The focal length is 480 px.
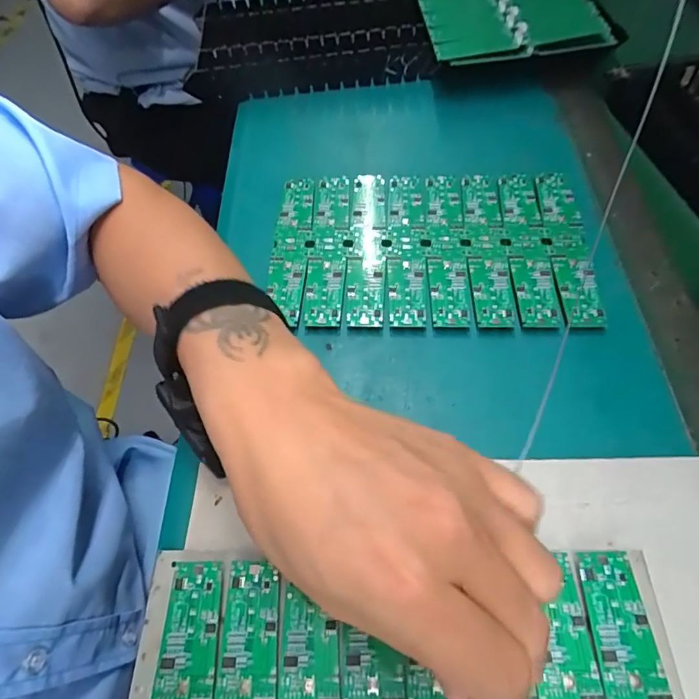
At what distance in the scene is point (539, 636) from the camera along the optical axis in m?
0.156

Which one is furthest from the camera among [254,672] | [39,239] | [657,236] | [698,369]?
[657,236]

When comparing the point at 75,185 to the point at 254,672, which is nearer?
the point at 254,672

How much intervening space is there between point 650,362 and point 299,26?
1.489 ft

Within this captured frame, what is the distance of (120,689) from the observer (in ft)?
1.095

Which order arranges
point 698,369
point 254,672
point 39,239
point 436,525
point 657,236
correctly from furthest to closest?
1. point 657,236
2. point 698,369
3. point 39,239
4. point 254,672
5. point 436,525

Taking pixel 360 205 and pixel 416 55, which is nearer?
pixel 360 205

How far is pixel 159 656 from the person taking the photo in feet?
0.751

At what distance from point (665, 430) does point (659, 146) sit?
0.259 metres

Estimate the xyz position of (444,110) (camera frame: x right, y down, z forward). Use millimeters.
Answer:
(92, -230, 462)

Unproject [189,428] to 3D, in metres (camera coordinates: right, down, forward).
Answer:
(-0.086, 0.043, 0.259)

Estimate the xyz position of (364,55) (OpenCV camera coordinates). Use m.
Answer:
(0.014, -0.277, 0.452)

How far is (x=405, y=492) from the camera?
0.161m

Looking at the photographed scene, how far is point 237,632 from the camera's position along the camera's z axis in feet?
0.763

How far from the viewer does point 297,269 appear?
1.156 ft

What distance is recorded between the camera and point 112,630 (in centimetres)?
32.9

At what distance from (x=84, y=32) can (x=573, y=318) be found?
2.562 ft

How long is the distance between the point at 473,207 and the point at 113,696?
43.4cm

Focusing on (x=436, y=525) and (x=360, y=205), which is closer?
(x=436, y=525)

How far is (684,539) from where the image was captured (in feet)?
0.815

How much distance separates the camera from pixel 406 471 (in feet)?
0.551

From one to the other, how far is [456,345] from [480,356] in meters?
0.017

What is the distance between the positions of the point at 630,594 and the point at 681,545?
0.042 metres
